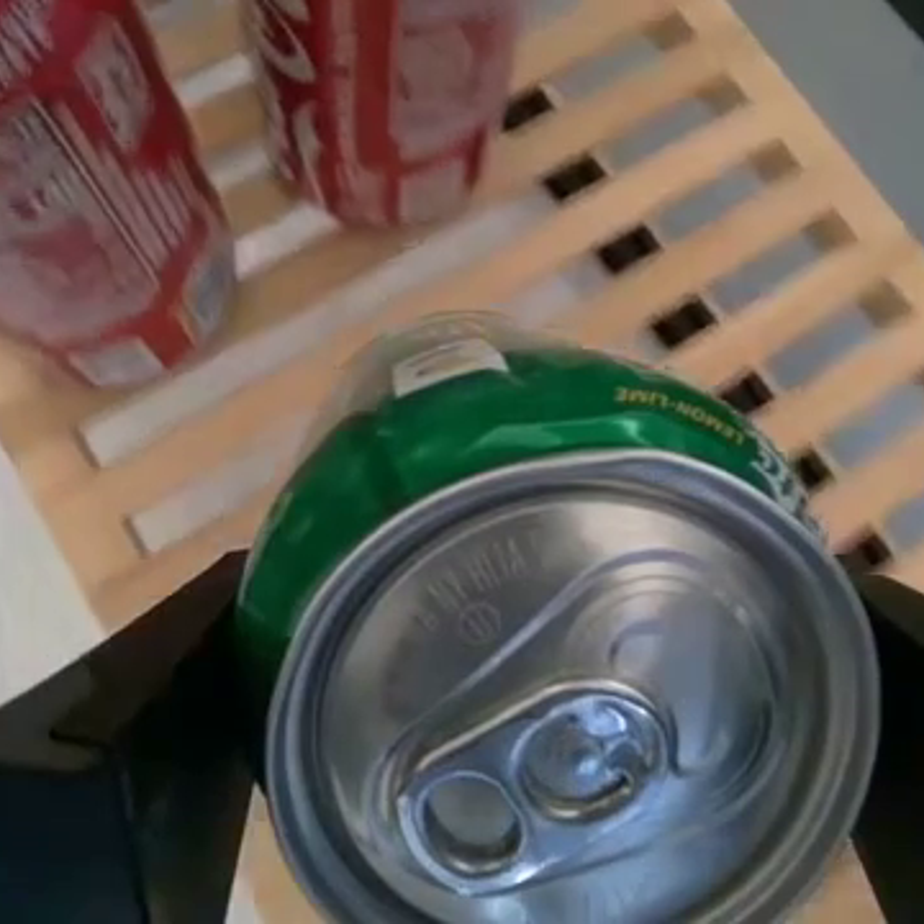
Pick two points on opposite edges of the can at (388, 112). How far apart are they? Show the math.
True span ≈ 5.6 cm
Edge pixels: (268, 112), (501, 112)
Span in the image = 501 - 268 = 233 px
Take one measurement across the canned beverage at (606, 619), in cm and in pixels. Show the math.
True span ≈ 6.1 cm
Edge pixels: (237, 617), (866, 622)
Span in the image = sqrt((866 - 237)^2 + (622 - 617)^2) = 629 px
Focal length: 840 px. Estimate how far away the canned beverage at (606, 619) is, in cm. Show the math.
Depth = focal length * true span / span in the image = 840 * 6.1 / 629 = 8.1 cm
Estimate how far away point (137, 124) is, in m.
0.14
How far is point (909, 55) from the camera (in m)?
0.47
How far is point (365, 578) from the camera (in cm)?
7.7
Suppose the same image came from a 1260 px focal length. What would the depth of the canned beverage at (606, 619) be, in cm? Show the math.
Depth = focal length * true span / span in the image = 1260 * 6.1 / 629 = 12.2 cm
